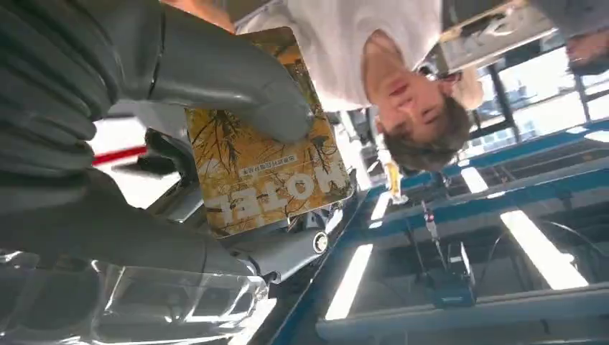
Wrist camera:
Are the camera and point [403, 259] more than 4.8 feet apart? Write 1 for yes and 0 for no.
1

Verify: point [572, 198] has smaller depth from the camera than point [454, 70]. Write 1 for yes and 0 for no.
0

what's the real distance point [572, 198] to point [488, 205]
Tell me briefly.
Approximately 2.6 feet.

More than 29 feet between the camera and point [360, 233]? Write 1 for yes and 0 for no.
0

